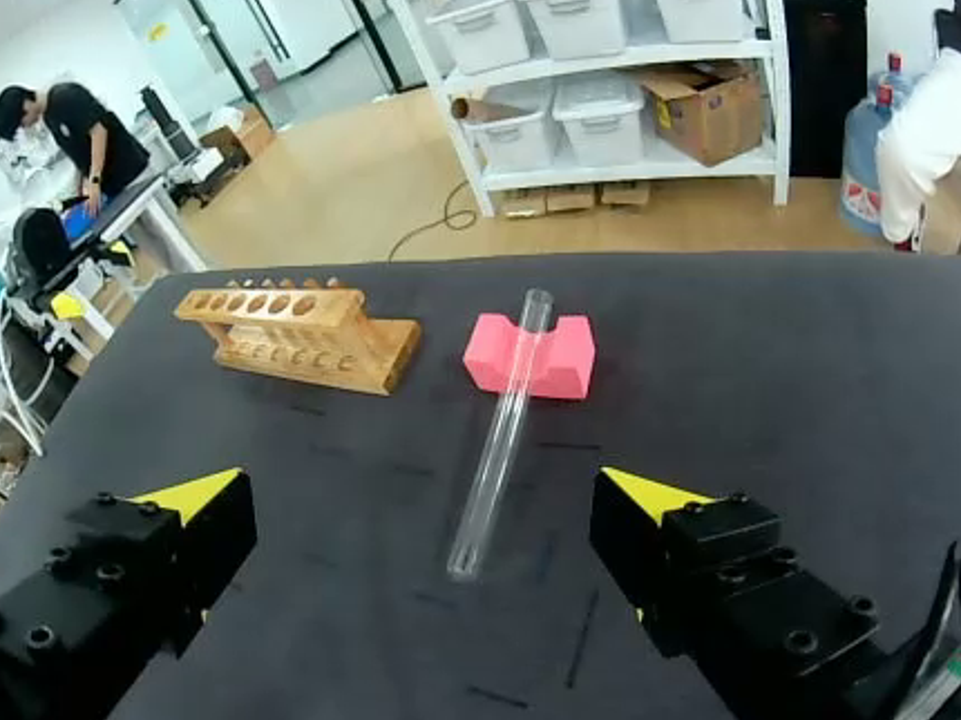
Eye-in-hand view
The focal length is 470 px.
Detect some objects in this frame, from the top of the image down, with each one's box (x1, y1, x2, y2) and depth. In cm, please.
1. white metal shelf: [443, 22, 773, 94], 110.9 cm
2. cardboard box: [635, 60, 762, 165], 117.2 cm
3. white plastic bin: [552, 72, 644, 165], 134.5 cm
4. white plastic bin: [463, 80, 559, 172], 155.4 cm
5. white metal shelf: [483, 132, 778, 192], 140.4 cm
6. cardboard box: [599, 181, 650, 206], 156.6 cm
7. cardboard box: [545, 183, 597, 212], 169.0 cm
8. cardboard box: [498, 188, 548, 219], 178.2 cm
9. wooden test tube rack: [177, 288, 420, 396], 40.8 cm
10. clear glass test tube: [447, 288, 552, 581], 25.9 cm
11. pink block: [463, 313, 594, 400], 28.3 cm

